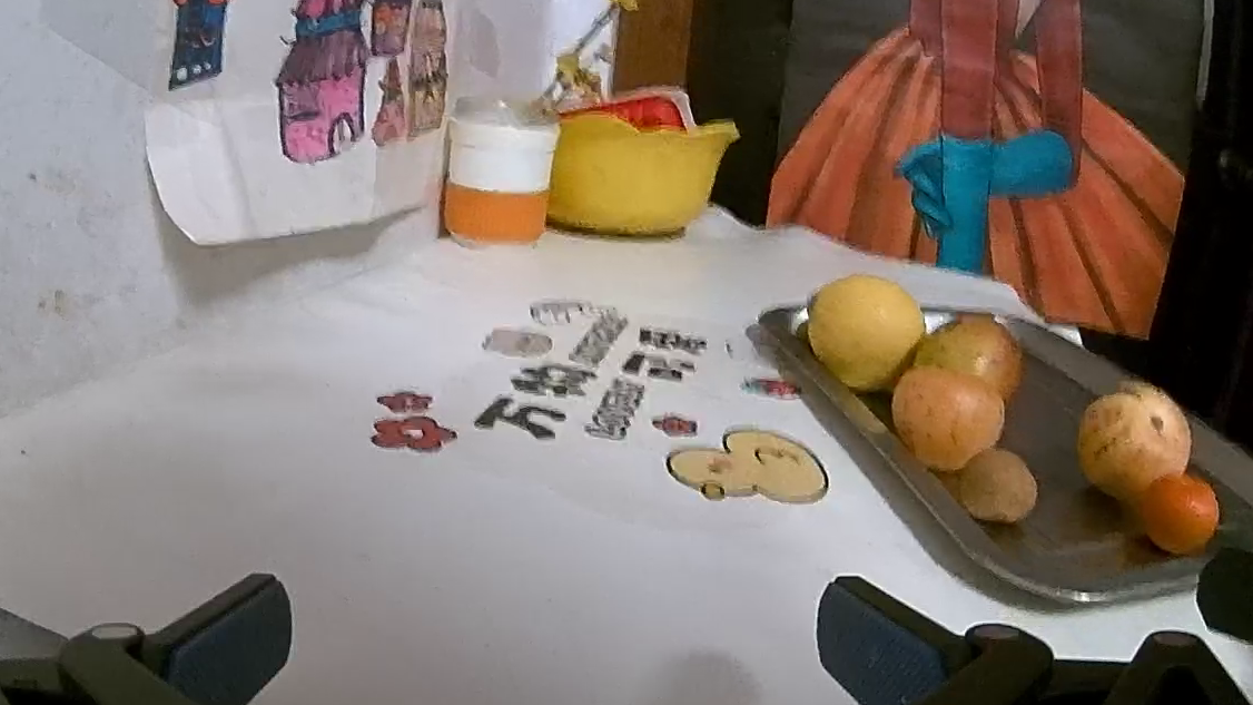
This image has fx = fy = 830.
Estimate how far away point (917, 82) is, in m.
0.937
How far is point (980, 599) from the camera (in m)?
0.225
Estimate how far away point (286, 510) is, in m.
0.239
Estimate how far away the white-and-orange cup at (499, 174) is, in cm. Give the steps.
Real size ≈ 7.7 cm
Edges: (448, 171), (550, 177)
Apparent size = √((550 - 448)² + (177 - 171)²) = 102 px
Distance from the camera = focal length · real size / apparent size = 830 · 7.7 / 102 = 62.7 cm
